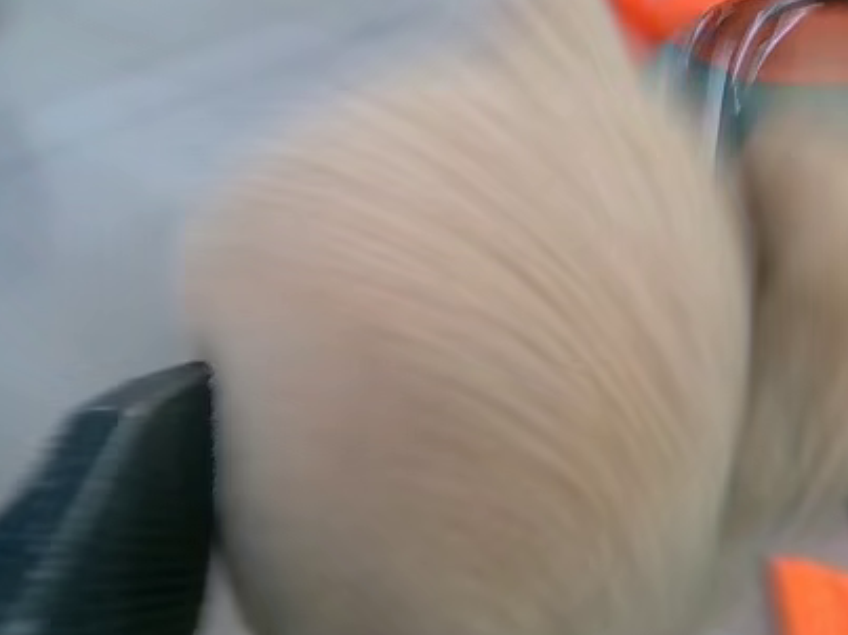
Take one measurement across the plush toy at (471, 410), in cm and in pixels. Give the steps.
Real span ≈ 7.3 cm
Endpoints: (243, 610), (817, 107)
Apparent span = √((817 − 243)² + (610 − 107)²) = 763 px
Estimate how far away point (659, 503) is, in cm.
6.3
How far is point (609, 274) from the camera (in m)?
0.07
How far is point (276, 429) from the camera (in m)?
0.07
